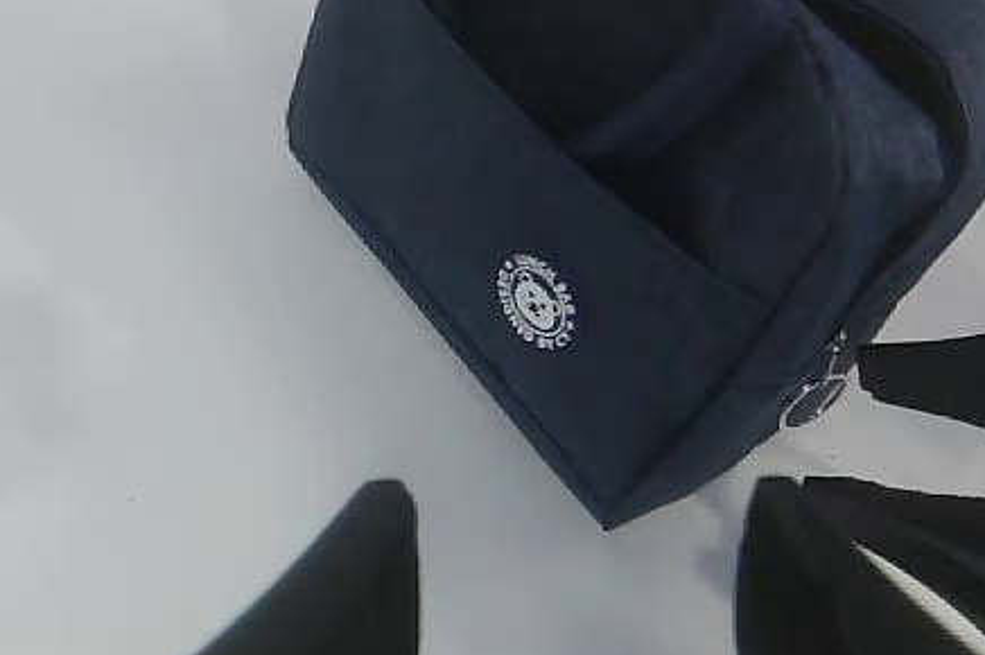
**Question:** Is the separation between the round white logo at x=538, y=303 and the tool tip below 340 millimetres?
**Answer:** Yes.

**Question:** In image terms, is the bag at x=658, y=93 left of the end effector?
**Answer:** No.

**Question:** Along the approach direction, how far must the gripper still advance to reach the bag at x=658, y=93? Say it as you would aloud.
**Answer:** One hundred ninety-seven millimetres.

